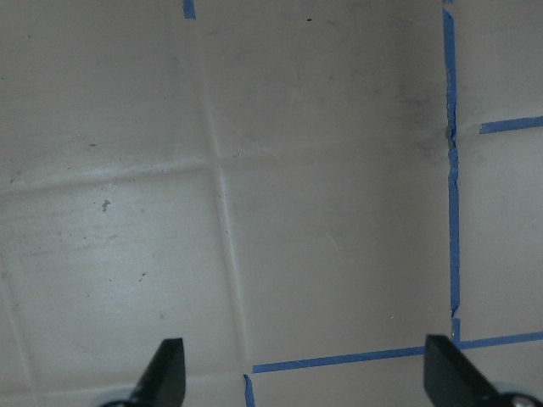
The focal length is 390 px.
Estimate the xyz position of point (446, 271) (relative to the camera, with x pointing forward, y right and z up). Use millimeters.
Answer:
(427, 188, -74)

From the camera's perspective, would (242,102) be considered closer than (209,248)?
Yes

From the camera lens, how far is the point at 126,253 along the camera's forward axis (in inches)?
16.59

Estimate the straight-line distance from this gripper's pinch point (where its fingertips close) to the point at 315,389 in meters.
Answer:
0.341

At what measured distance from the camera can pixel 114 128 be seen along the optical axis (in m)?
0.393

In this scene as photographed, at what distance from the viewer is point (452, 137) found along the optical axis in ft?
1.300

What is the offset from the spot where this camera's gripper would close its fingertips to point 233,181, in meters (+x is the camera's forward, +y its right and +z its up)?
(0.245, -0.052, 0.080)

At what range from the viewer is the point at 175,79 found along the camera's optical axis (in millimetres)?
383

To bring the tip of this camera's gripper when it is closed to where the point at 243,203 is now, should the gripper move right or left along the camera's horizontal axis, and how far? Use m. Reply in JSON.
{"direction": "left", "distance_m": 0.042}

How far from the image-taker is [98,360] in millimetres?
450

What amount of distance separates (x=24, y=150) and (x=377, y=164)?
1.175ft

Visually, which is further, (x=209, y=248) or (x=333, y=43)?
(x=209, y=248)

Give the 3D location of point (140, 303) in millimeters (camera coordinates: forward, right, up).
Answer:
(435, -146, -111)

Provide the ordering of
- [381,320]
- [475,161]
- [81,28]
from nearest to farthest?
[81,28] < [475,161] < [381,320]

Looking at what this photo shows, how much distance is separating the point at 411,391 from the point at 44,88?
0.515m

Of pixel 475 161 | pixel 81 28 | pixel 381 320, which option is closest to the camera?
pixel 81 28

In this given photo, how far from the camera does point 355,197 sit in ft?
1.344

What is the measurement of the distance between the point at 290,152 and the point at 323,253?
11.5 centimetres

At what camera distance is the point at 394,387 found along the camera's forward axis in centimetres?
45.9

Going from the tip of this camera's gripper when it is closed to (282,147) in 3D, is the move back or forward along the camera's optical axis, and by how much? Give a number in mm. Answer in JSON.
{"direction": "forward", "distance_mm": 238}

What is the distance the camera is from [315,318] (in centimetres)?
43.9

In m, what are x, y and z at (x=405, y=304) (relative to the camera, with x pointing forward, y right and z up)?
(0.436, 0.147, -0.112)

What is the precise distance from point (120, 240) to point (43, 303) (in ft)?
0.379

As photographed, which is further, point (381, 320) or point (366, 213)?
point (381, 320)

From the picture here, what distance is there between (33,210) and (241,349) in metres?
0.269

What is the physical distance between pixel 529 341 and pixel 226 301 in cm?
34.7

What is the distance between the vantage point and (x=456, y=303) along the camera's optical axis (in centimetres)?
43.6
